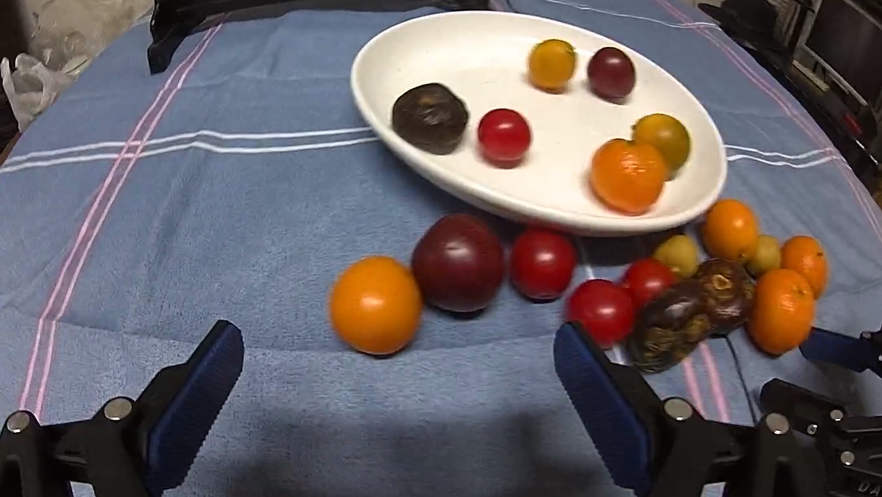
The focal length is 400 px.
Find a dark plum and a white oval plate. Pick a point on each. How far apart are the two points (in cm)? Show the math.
Dark plum: at (458, 262), depth: about 15.2 cm
White oval plate: at (396, 60), depth: about 28.2 cm
Difference in the image plane: about 13.4 cm
Depth difference = 28.2 - 15.2 = 13.0 cm
Total distance = sqrt(difference in the image plane^2 + depth difference^2) = sqrt(13.4^2 + 13.0^2) = 18.7 cm
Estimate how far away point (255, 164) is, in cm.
23.2
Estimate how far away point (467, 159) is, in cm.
22.3
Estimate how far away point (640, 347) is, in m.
0.137
